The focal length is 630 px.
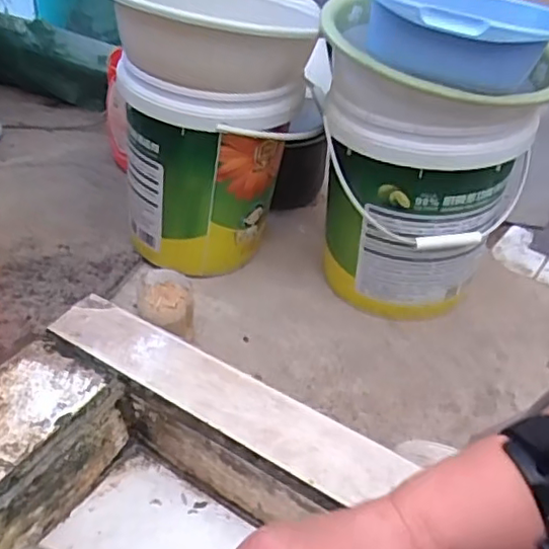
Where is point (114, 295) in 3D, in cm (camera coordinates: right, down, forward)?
(-28.7, 3.7, 112.0)

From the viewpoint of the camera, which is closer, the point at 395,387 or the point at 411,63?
the point at 411,63

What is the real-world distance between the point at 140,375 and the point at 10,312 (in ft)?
1.181

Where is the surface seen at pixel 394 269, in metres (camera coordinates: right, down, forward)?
(0.192, -0.007, 1.050)

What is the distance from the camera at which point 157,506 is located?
2.650 feet

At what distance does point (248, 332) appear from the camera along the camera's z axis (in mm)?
1081

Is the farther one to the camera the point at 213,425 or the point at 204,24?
the point at 204,24

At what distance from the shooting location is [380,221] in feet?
3.272

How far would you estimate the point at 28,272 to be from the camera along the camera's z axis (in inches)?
44.67

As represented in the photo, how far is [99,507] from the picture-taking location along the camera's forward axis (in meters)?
0.804

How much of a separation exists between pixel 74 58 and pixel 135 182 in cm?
65.1

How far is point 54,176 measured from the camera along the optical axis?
142.8 centimetres

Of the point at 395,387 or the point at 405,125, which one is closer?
the point at 405,125

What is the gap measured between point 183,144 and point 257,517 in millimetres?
560

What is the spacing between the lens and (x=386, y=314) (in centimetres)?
113.1

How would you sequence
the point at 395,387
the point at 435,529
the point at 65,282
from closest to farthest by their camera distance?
the point at 435,529 → the point at 395,387 → the point at 65,282

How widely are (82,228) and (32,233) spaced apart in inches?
3.90

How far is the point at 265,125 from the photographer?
3.217 ft

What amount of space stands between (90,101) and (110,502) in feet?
3.886

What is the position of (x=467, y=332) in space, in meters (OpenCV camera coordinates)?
(0.326, 0.100, 1.118)

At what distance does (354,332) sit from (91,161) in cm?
76.9

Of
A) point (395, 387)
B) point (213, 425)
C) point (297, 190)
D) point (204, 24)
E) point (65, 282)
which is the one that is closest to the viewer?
point (213, 425)

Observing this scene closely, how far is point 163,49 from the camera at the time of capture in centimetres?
92.5
